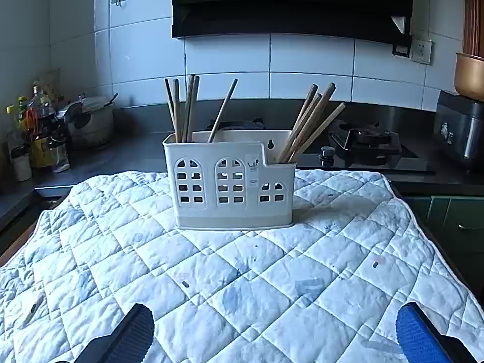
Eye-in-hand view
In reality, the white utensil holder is 0.186 meters wide.
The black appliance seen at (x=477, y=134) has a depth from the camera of 0.746 meters.
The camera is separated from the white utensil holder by 0.440 meters.
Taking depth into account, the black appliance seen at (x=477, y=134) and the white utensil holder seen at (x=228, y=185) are 0.785 meters apart.
